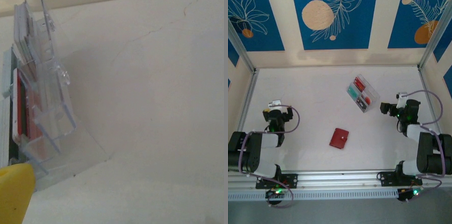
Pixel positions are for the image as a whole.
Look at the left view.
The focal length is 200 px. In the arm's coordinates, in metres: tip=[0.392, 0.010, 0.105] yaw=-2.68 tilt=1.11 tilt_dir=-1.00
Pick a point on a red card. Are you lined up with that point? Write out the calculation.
Red card: pixel (20, 104)
Going straight down, the gripper lands at: (153, 207)
Gap right in the image ≈ -0.109 m
Gap up in the image ≈ 0.075 m
Image right, in the arm's axes = (cos(yaw), sin(yaw)) = (cos(-2.68), sin(-2.68)) = (-0.895, -0.445)
Image up, in the arm's axes = (-sin(yaw), cos(yaw)) = (0.445, -0.895)
Move = gap right * image right + gap up * image up = -0.109 * (-0.895, -0.445) + 0.075 * (0.445, -0.895) = (0.131, -0.019) m
Target = tip + move = (0.392, 0.010) + (0.131, -0.019) = (0.523, -0.009) m
Distance to move = sqrt(0.131^2 + (-0.019)^2) = 0.132 m
Lined up (within 0.02 m)? 0.132 >= 0.02, so no
